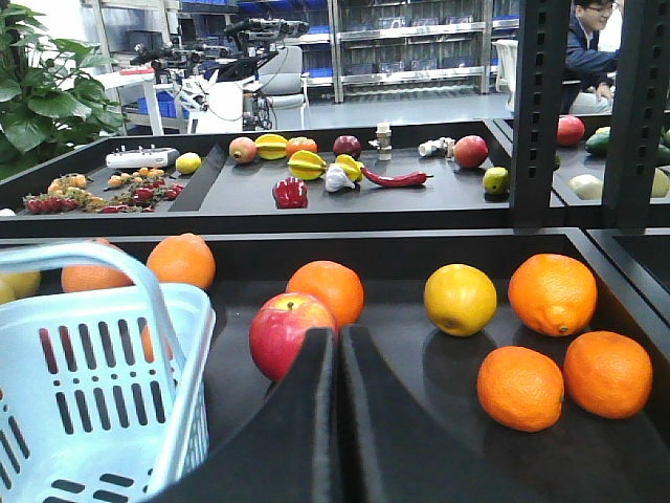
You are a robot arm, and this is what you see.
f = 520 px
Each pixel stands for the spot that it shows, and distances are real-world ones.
<question>How far does the point at (130, 259) sit from the point at (344, 479)? A rough figure will do.</question>
<answer>It's about 241 millimetres.</answer>
<question>dist the point at (353, 425) to the point at (83, 301)? A rough figure will do.</question>
<answer>Around 428 millimetres, point to point.</answer>
<question>Estimate the distance between the camera and the point at (47, 223). A rough figure will do.</question>
<answer>Estimated at 935 millimetres.</answer>
<question>Who is nearer to the camera, the point at (353, 425) or the point at (130, 259)?</question>
<answer>the point at (353, 425)</answer>
<question>how far apart the point at (224, 304) and the point at (369, 406)
A rough figure will do.</question>
<answer>~695 millimetres</answer>
<question>Tell me the distance between the camera and the point at (344, 479). A rough figure will do.</question>
<answer>I'd estimate 101 millimetres.</answer>
<question>Are the camera and the point at (224, 304) more than 2000 millimetres apart?</question>
<answer>No</answer>
<question>How far is the point at (369, 406) from where the picture was taken? A rough figure will do.</question>
<answer>Roughly 82 millimetres.</answer>
